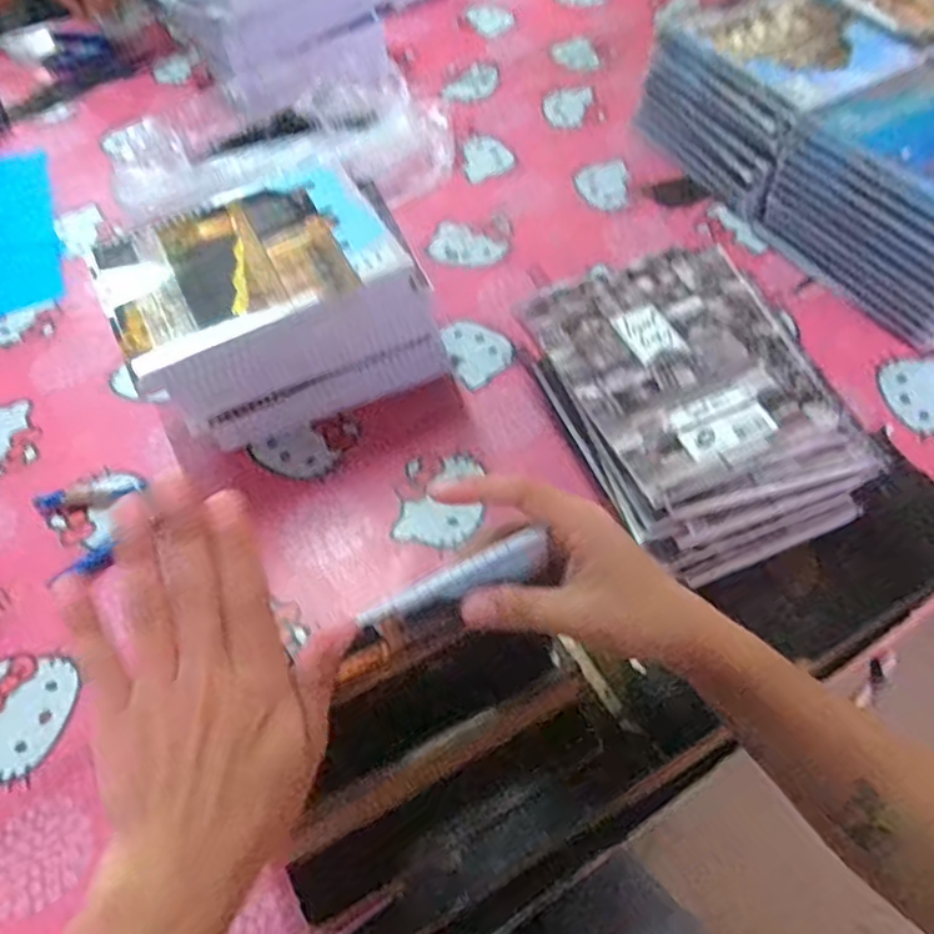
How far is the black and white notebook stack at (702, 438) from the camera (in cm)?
53.3
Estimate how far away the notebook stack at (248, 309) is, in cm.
56.9
